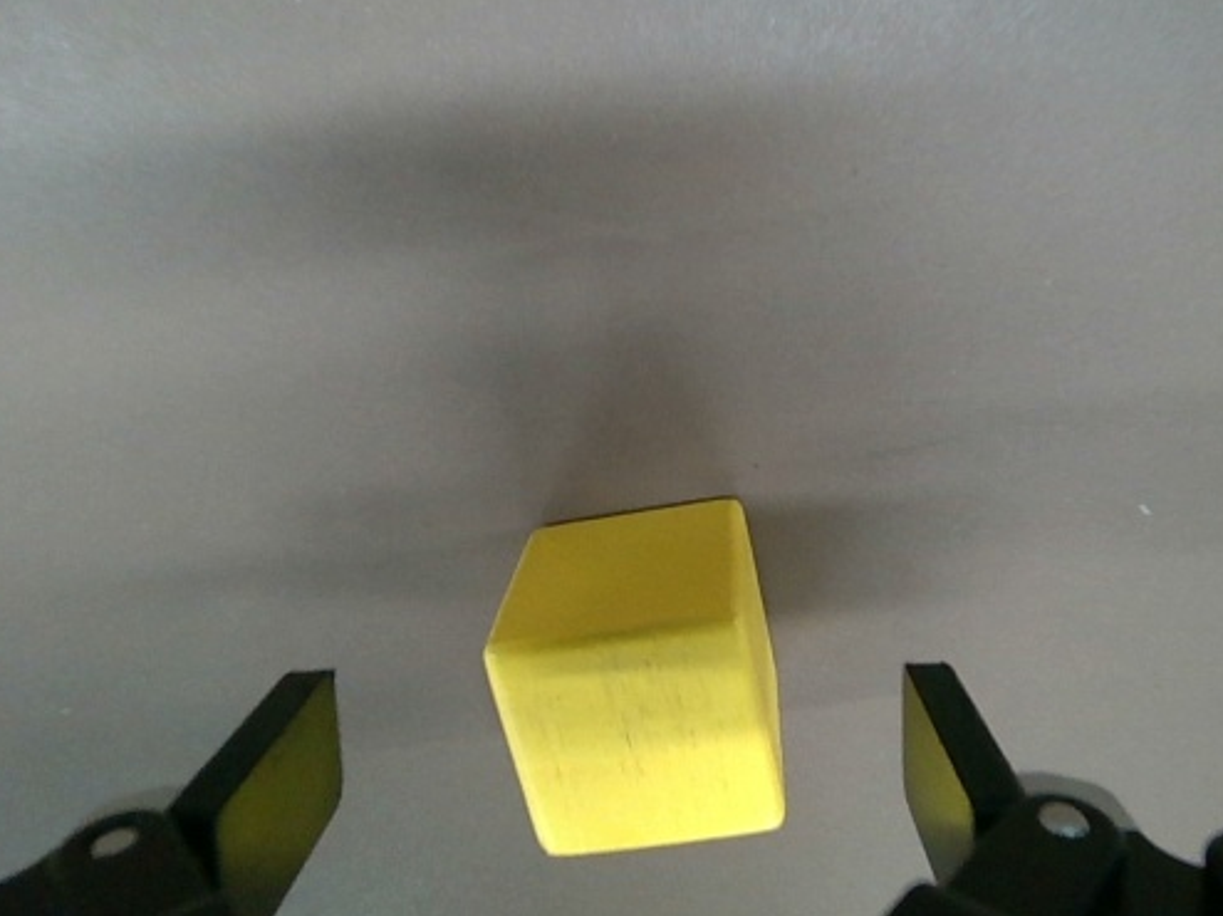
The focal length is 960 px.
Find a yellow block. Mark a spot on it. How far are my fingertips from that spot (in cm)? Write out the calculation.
Where the fingertips would meet: pixel (621, 684), depth ≈ 16.4 cm
Yellow block: pixel (632, 672), depth ≈ 16.7 cm
Forward = object depth − fingertip depth = 16.7 − 16.4 = 0.3 cm
Right of the fingertips ≈ 0.2 cm
Down from the fingertips ≈ -0.1 cm
Straight-line distance = √(forward² + right² + down²) = √(0.3² + 0.2² + (-0.1)²) = 0.4 cm
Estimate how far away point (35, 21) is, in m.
0.190
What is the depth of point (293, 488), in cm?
21.7
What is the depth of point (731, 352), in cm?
20.3
